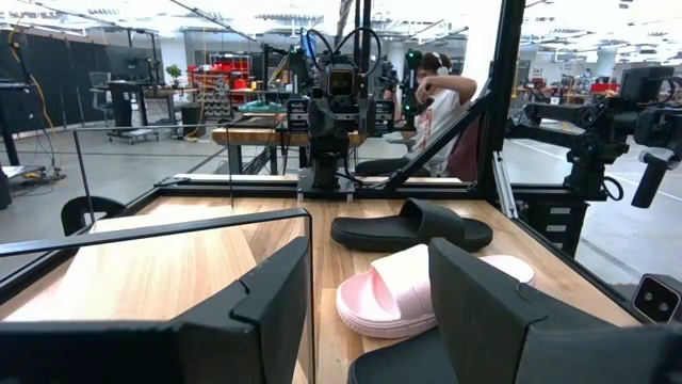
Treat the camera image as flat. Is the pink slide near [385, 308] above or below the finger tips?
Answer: The pink slide near [385, 308] appears below the finger tips in the camera image.
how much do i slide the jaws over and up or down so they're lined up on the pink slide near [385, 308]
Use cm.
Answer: 3.4 cm to the right and 18.6 cm down, roughly.
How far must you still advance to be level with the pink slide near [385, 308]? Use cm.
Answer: Approximately 21.1 cm.
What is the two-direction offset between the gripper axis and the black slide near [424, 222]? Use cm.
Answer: In the gripper frame, pointing the fingers straight at the black slide near [424, 222] calls for a shift of 11.1 cm to the right and 16.1 cm down.
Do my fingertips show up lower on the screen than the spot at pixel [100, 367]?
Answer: No.
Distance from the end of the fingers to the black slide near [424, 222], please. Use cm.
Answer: 42.7 cm from the fingertips.
